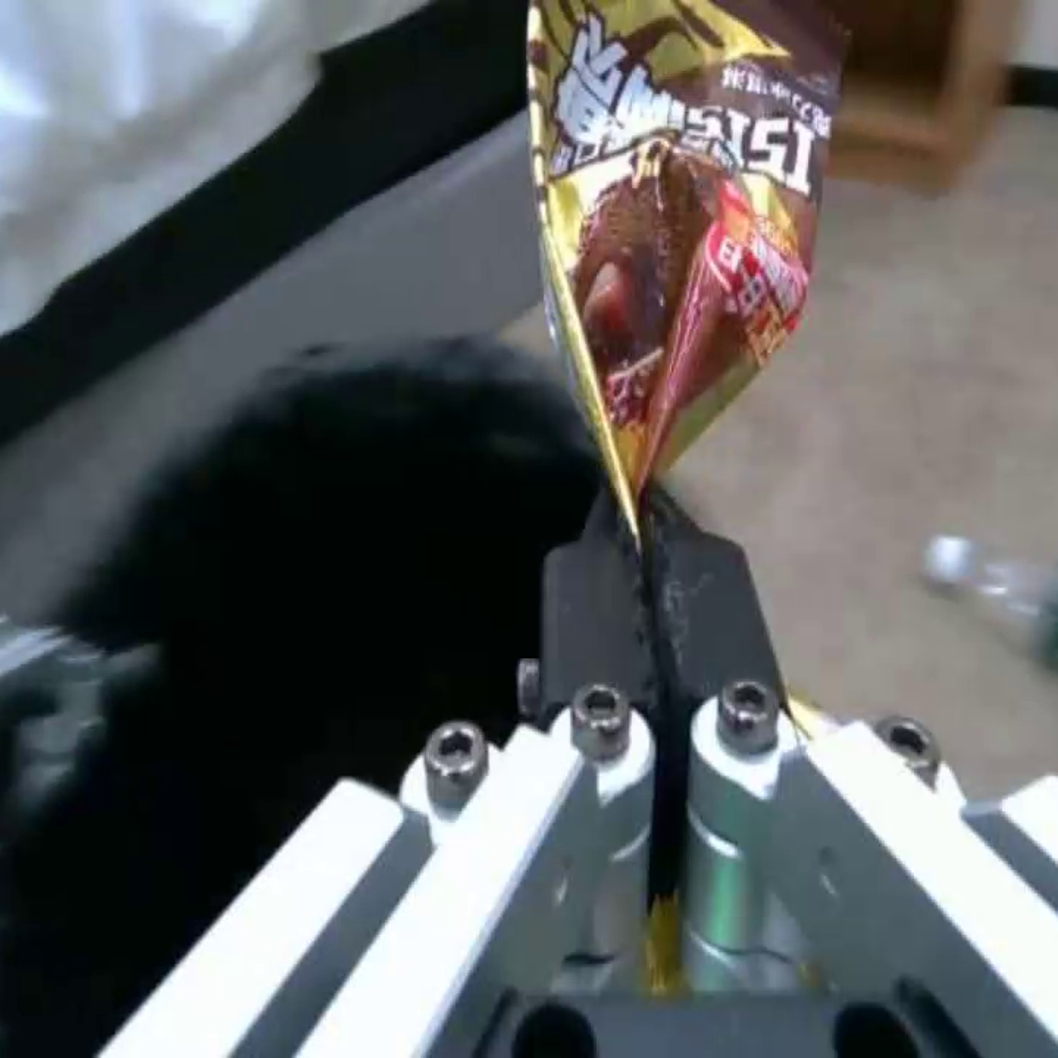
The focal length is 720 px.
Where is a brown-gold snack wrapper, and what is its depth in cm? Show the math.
Location: (681, 112)
Opposite edges: (544, 264), (811, 264)
Size in pixels = 811 − 544 = 267 px
Real size ≈ 5.2 cm
Depth = focal length × real size ÷ size in pixels = 720 × 5.2 ÷ 267 = 14.0 cm
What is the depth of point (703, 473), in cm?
76.8
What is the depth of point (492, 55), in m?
0.873
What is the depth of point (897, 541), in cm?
68.2
